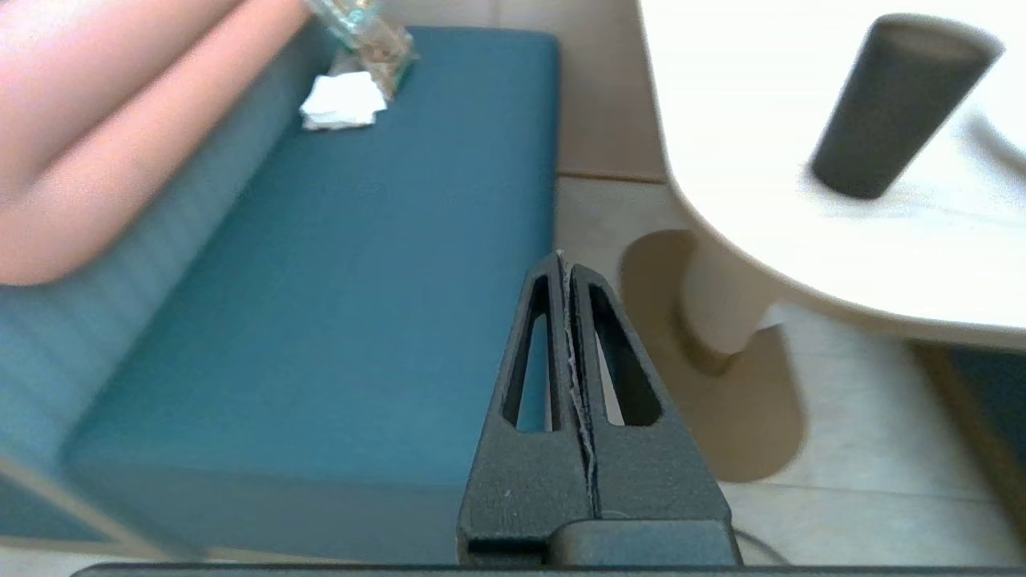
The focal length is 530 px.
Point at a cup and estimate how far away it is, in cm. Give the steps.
Pixel: (898, 106)
Edge pixels: (853, 66), (934, 132)
Size in pixels = √((934 − 853)² + (132 − 66)²) = 104 px
Actual size ≈ 7.6 cm
Distance from the camera = focal length × actual size ÷ size in pixels = 530 × 7.6 ÷ 104 = 38.7 cm
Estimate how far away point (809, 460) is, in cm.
105.6
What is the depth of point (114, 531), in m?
0.70
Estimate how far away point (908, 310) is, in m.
0.34
